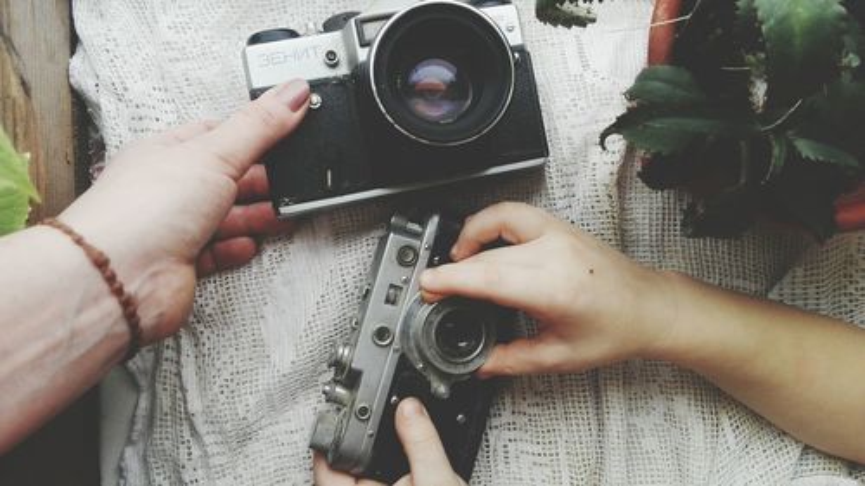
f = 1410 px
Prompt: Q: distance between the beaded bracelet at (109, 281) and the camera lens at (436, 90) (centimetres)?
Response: Somewhere around 17.6 cm.

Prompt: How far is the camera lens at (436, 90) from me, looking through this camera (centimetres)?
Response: That's 66.0 cm.

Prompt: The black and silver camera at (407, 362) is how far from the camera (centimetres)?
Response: The depth is 65.9 cm.

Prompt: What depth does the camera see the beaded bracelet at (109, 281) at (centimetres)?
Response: The camera is 59.3 cm from the beaded bracelet at (109, 281).

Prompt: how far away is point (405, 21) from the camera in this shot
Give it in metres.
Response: I'd say 0.628 m.

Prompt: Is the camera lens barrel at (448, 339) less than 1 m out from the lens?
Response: yes

